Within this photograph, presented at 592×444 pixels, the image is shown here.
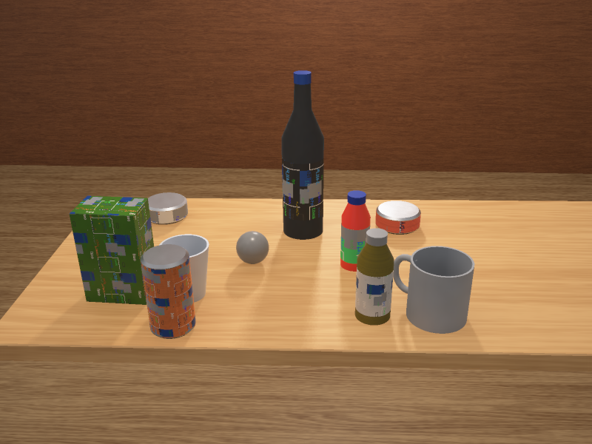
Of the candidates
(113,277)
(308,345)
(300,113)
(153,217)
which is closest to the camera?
(308,345)

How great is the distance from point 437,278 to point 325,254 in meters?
0.28

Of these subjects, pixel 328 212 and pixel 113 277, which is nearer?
pixel 113 277

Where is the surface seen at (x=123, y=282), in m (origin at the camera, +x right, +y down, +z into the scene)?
(-0.263, 0.092, 0.926)

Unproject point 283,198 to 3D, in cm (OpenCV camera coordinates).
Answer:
(-2.3, -4.3, 111.7)

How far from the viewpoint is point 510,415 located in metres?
1.82

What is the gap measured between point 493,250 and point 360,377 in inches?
40.11

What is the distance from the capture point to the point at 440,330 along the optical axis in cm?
86.6

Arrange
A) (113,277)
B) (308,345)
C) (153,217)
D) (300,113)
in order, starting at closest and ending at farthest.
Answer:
(308,345) < (113,277) < (300,113) < (153,217)

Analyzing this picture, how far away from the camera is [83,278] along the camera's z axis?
0.93 meters

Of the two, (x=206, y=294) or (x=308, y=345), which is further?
(x=206, y=294)

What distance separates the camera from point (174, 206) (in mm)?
1181

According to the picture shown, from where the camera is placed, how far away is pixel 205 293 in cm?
96.4

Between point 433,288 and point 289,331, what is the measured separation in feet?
0.70

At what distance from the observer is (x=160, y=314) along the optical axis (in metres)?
0.84

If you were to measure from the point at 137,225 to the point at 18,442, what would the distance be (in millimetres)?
1208

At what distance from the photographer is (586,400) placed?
73.88 inches

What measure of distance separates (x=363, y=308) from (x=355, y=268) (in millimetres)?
148

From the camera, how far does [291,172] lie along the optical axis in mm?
1074

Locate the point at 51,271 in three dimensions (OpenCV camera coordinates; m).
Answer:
(-0.417, 0.085, 1.033)

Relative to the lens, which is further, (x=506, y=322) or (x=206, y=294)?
(x=206, y=294)

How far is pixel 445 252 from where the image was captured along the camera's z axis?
90.5 centimetres

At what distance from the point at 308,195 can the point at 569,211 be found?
1.799 feet
